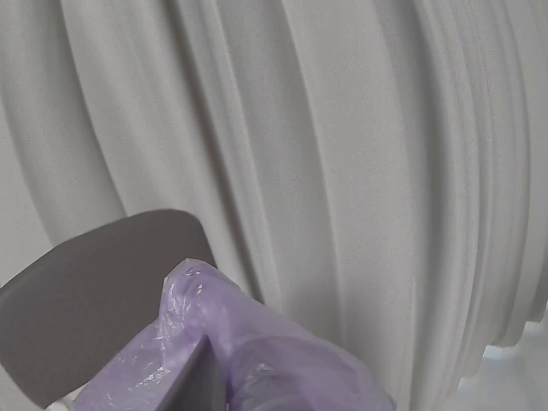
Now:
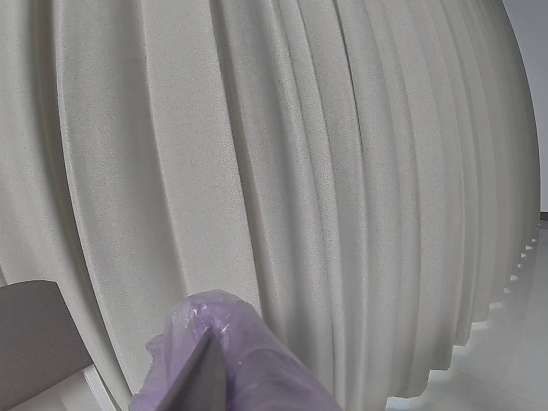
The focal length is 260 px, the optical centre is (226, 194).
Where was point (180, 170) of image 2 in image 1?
[327, 77]
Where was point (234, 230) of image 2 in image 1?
[391, 138]
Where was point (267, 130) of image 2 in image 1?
[404, 42]
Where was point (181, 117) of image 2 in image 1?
[325, 23]
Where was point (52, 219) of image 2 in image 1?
[192, 133]
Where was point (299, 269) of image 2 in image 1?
[443, 185]
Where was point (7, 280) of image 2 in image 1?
[127, 211]
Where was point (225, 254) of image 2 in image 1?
[379, 165]
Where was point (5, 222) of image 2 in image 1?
[125, 149]
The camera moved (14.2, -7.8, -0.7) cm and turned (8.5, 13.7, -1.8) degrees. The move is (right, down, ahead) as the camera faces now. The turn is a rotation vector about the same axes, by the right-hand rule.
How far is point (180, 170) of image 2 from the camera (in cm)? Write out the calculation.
Match in image 1: (327, 77)
Lens distortion: too large to triangulate
Depth ≈ 42.2 cm
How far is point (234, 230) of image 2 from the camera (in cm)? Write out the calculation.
Match in image 1: (391, 138)
Lens distortion: too large to triangulate
Depth ≈ 40.1 cm
